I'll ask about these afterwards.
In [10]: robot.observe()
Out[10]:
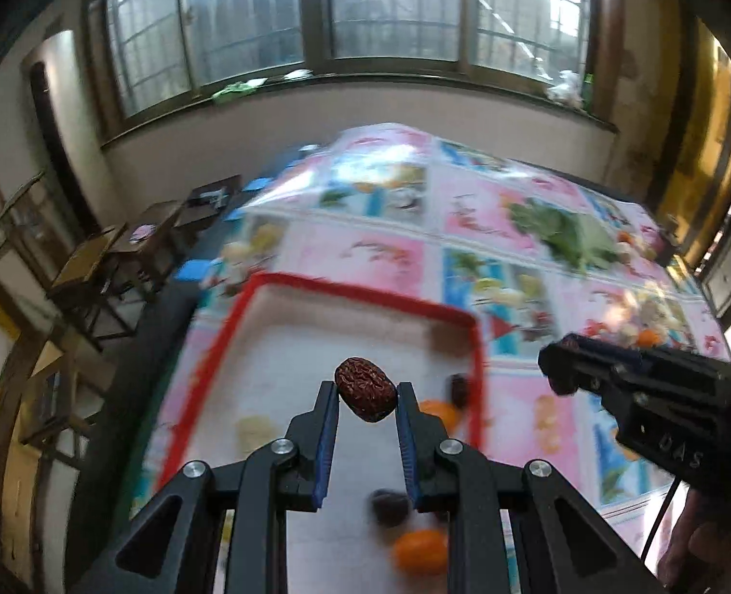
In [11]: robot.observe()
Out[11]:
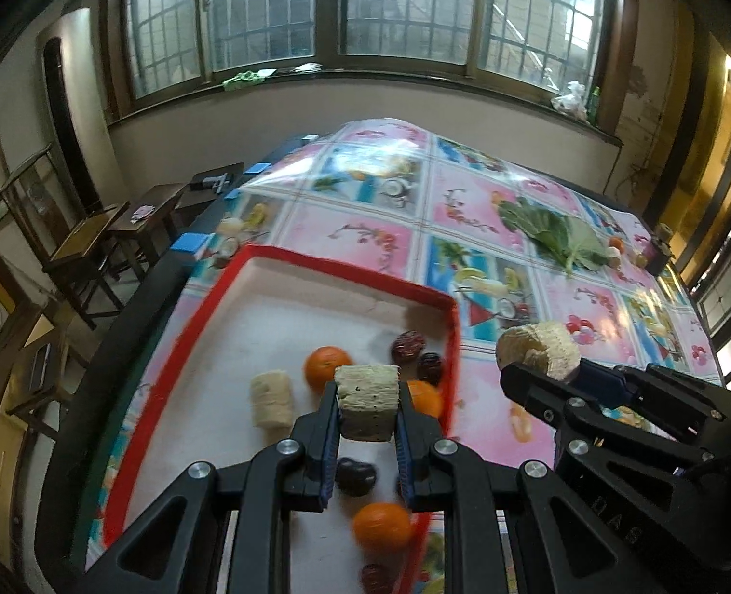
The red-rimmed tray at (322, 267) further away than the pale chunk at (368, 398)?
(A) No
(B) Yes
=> B
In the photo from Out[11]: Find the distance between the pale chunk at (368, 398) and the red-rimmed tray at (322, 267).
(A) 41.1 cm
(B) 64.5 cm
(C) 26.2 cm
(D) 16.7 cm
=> D
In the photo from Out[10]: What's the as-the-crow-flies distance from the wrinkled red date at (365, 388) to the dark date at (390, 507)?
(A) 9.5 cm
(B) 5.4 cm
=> A
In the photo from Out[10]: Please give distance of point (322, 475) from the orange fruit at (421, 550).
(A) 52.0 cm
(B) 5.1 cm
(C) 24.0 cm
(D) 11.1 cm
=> D
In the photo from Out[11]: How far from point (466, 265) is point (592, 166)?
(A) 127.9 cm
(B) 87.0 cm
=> A
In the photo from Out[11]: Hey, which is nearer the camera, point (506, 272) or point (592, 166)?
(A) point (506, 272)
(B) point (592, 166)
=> A
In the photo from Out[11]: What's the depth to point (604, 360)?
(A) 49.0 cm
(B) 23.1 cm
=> B
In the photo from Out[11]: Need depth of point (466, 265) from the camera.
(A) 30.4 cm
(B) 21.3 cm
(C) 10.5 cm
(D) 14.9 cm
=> A
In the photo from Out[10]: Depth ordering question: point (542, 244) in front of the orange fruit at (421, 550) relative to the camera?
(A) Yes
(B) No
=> B
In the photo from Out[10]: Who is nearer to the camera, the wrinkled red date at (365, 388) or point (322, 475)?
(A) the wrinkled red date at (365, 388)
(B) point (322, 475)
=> B
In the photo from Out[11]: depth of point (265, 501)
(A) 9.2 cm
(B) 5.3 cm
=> B
